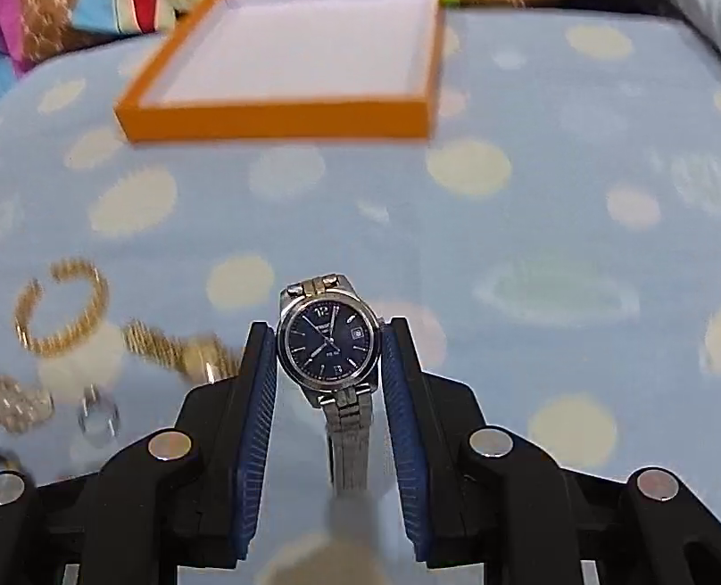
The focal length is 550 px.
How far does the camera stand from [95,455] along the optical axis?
0.717 feet

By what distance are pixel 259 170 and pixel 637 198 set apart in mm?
211

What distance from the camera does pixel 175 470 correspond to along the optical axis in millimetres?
76

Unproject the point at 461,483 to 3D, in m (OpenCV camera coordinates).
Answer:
(0.015, 0.029, 0.080)

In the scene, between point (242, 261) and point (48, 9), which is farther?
point (48, 9)

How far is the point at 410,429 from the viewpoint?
91mm

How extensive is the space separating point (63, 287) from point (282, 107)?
0.165 m

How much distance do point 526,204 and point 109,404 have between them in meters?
0.223

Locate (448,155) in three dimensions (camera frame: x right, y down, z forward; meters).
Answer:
(0.049, -0.075, 0.297)

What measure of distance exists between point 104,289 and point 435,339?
0.174 m

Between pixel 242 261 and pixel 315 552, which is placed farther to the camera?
pixel 242 261

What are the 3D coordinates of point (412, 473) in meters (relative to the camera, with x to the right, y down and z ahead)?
(0.008, 0.029, 0.085)

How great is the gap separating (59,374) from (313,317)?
0.188 m

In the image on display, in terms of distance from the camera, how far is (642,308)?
0.221 metres

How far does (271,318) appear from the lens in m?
0.249

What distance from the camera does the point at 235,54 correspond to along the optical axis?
15.82 inches

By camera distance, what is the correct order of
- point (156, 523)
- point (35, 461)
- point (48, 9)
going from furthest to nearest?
1. point (48, 9)
2. point (35, 461)
3. point (156, 523)

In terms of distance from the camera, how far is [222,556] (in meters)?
0.071

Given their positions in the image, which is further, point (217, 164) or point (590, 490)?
point (217, 164)

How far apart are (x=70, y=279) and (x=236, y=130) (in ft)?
0.447

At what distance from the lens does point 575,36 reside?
35.7cm

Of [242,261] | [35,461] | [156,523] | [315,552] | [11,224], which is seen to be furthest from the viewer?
[11,224]

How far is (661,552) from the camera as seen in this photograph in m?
0.059
